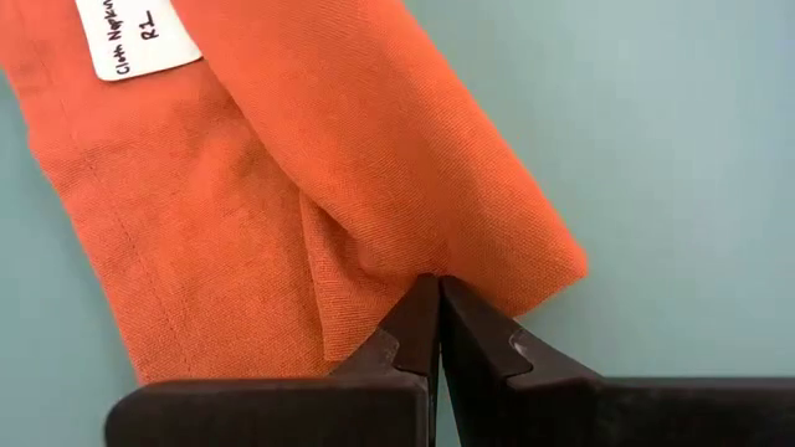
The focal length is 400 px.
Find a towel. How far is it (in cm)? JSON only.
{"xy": [282, 174], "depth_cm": 12.4}
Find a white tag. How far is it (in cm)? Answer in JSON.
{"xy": [142, 44], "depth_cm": 13.1}
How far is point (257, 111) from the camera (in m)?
0.119
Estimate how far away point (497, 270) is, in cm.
10.4
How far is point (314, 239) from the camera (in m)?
0.115
